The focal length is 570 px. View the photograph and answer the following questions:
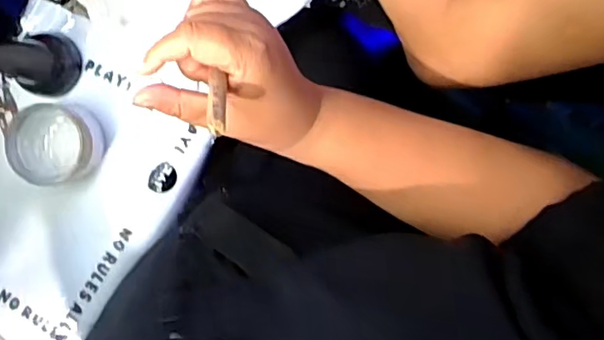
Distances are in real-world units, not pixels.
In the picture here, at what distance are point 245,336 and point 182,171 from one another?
31.3 cm

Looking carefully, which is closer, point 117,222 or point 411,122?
point 411,122

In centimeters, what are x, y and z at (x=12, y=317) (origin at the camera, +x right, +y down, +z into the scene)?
(-31.7, 16.0, 61.3)

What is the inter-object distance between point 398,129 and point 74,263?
1.293ft

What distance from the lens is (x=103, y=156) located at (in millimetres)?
594

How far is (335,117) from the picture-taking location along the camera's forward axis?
39.0 cm

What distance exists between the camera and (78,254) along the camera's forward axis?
23.80 inches

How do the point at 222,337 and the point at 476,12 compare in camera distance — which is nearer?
the point at 222,337

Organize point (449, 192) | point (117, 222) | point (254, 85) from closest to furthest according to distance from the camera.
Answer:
1. point (254, 85)
2. point (449, 192)
3. point (117, 222)

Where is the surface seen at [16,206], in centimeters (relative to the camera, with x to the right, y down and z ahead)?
(-31.3, 4.0, 60.3)

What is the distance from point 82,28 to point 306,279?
16.16 inches

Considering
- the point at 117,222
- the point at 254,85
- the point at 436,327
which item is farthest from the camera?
the point at 117,222

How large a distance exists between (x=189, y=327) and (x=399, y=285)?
11.3 centimetres

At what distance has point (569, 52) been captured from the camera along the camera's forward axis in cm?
39.4

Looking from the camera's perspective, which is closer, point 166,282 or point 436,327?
point 436,327

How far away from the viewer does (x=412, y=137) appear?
0.400 metres

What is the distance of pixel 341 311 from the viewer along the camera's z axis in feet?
1.025

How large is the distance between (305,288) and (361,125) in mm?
124

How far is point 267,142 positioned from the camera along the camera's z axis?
14.96 inches

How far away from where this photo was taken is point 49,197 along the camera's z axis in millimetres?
599

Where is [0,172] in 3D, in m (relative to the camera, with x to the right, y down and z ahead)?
(-0.331, 0.003, 0.599)

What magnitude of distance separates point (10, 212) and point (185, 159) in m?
0.206

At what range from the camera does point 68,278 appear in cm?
60.7
